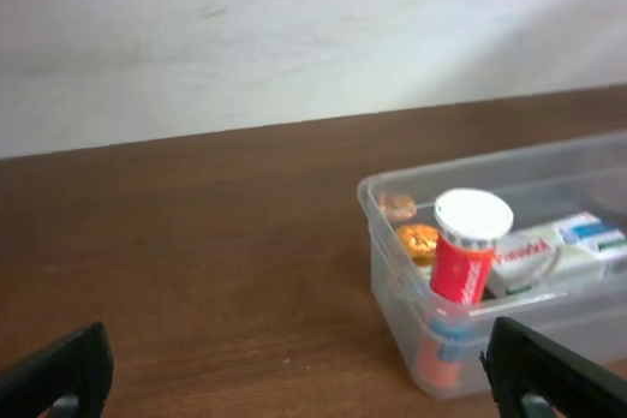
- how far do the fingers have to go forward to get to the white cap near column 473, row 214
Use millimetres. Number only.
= 91
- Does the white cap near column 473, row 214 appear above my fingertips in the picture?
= yes
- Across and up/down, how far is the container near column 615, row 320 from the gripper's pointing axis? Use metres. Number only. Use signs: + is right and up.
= 0.181, -0.086
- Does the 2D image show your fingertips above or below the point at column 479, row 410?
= above
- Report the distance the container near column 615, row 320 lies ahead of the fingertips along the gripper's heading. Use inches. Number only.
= 3.9
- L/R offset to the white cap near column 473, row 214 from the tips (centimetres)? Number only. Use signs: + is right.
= 8.1
